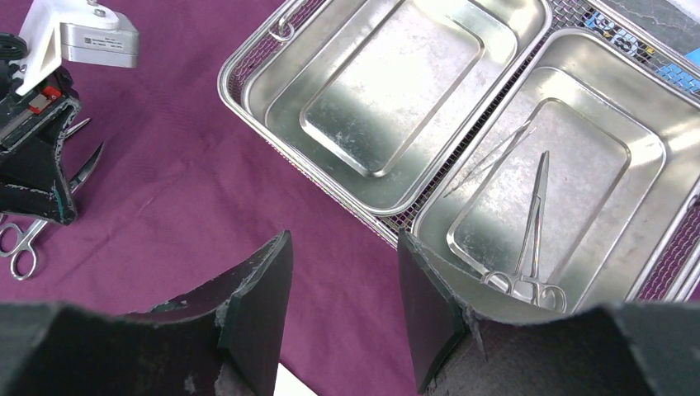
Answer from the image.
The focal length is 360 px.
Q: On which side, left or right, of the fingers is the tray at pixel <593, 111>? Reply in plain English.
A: The lateral correction needed for the tray at pixel <593, 111> is to the right.
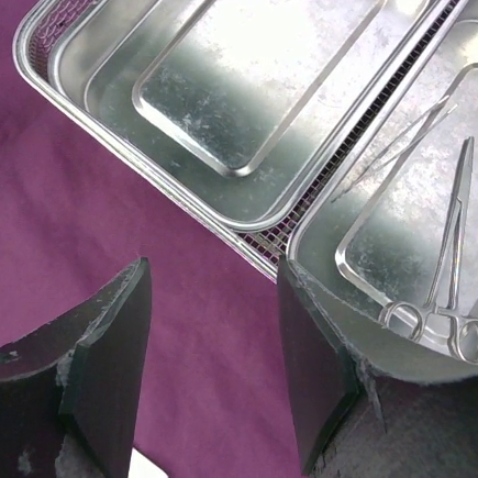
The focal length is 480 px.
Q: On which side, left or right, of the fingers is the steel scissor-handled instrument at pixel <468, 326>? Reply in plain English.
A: The lateral correction needed for the steel scissor-handled instrument at pixel <468, 326> is to the right.
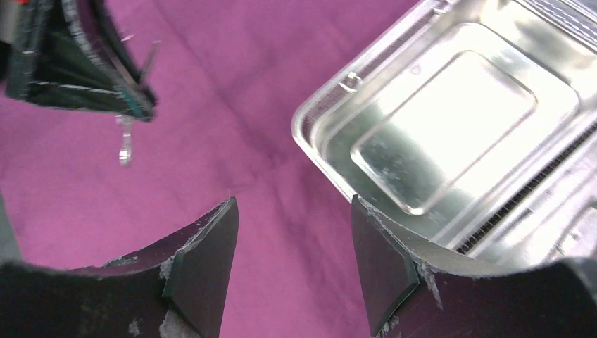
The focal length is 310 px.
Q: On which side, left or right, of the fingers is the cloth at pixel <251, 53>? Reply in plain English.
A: The lateral correction needed for the cloth at pixel <251, 53> is to the left.
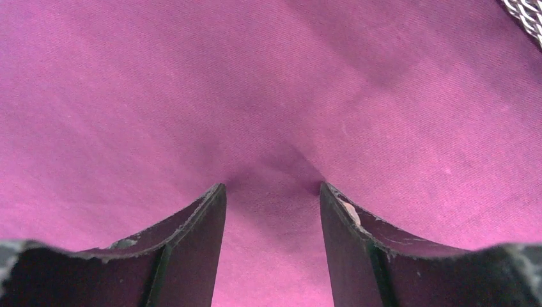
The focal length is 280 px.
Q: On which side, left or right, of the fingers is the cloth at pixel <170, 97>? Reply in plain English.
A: The lateral correction needed for the cloth at pixel <170, 97> is to the left.
